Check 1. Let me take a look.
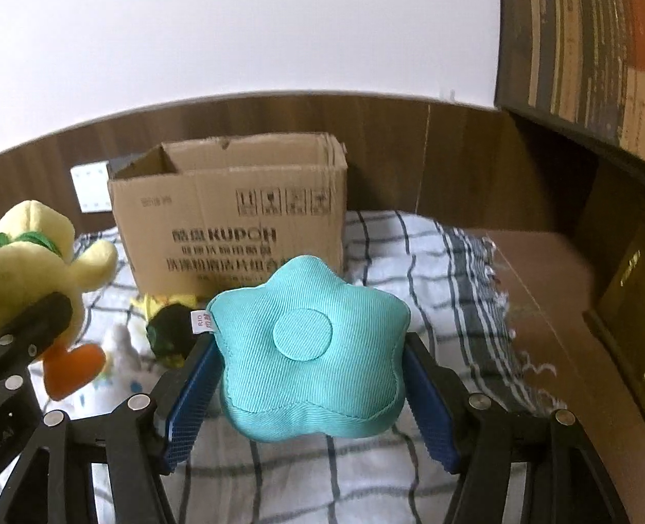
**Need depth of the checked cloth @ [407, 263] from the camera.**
From the lens, the checked cloth @ [407, 263] is about 15.4 inches away.

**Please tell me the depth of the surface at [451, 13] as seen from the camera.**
Relative to the camera, the surface at [451, 13] sits at a depth of 14.1 inches.

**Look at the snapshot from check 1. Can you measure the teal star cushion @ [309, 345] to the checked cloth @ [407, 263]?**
A string stretched from the teal star cushion @ [309, 345] to the checked cloth @ [407, 263] would measure 12.3 inches.

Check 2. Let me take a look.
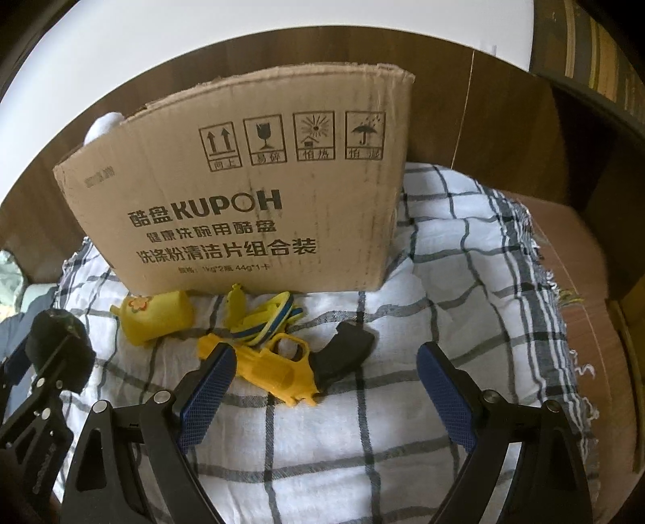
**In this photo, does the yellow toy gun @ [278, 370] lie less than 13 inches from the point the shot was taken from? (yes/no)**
yes

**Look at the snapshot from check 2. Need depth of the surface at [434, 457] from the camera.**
The depth of the surface at [434, 457] is 4.4 inches.

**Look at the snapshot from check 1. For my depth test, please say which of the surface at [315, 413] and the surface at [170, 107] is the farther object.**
As for the surface at [315, 413] and the surface at [170, 107], the farther away is the surface at [170, 107].

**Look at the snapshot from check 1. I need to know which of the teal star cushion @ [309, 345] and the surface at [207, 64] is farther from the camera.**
Out of the teal star cushion @ [309, 345] and the surface at [207, 64], the one further from the camera is the surface at [207, 64].

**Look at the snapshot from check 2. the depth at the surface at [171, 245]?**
The estimated depth of the surface at [171, 245] from the camera is 5.6 inches.

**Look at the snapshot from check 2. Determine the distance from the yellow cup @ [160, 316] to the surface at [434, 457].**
A string stretched from the yellow cup @ [160, 316] to the surface at [434, 457] would measure 8.2 inches.

